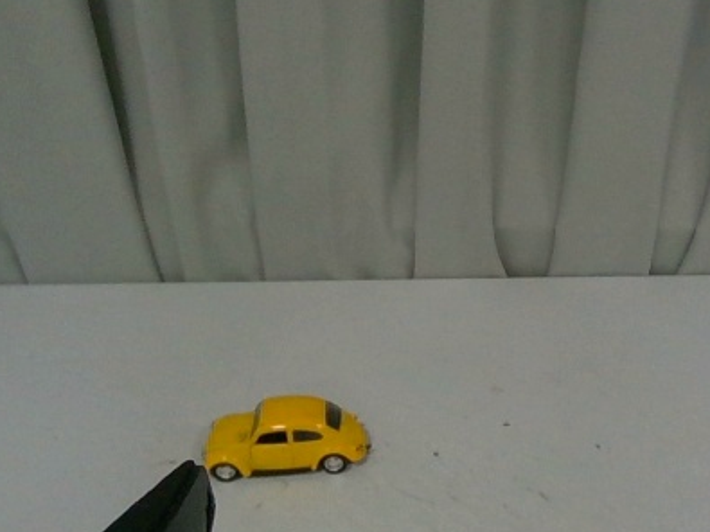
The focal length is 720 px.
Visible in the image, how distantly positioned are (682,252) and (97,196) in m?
0.54

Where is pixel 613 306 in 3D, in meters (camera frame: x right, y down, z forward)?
(0.236, 0.037, 0.636)

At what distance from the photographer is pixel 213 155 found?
635mm

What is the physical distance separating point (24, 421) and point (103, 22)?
0.31 metres

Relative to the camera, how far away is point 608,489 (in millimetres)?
436

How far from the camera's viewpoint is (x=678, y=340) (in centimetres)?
59.2

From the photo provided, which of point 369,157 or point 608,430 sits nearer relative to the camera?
point 608,430

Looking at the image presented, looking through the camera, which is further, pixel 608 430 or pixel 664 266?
pixel 664 266

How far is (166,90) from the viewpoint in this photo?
587 mm

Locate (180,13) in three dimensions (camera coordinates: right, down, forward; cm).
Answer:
(-13.3, -19.3, 56.9)

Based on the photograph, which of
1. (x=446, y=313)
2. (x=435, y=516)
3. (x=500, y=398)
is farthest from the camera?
(x=446, y=313)

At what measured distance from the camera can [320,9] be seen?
55.0cm

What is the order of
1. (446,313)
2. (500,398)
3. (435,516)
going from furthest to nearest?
(446,313) > (500,398) > (435,516)

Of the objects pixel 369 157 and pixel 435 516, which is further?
pixel 369 157

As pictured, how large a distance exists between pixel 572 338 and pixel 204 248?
34.4 centimetres

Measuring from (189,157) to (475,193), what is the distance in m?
0.25

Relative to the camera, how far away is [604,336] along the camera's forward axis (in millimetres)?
603

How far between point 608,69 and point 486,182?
0.13 meters

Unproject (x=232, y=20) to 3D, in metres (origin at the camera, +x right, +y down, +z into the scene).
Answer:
(-0.095, -0.192, 0.581)

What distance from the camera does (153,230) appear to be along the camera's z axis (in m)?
0.68

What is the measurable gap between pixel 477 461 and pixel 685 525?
13.4cm

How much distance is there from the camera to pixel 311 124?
0.60 meters

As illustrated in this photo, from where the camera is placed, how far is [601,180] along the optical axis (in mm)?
605
